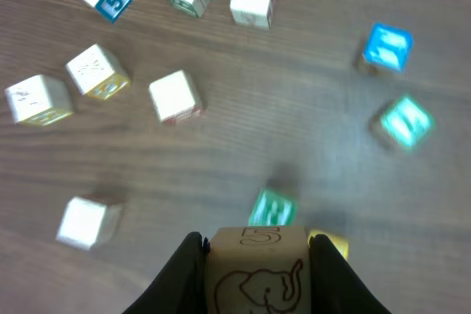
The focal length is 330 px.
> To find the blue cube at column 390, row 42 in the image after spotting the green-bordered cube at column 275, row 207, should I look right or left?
right
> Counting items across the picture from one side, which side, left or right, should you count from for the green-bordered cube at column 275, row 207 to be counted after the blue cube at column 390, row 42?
right
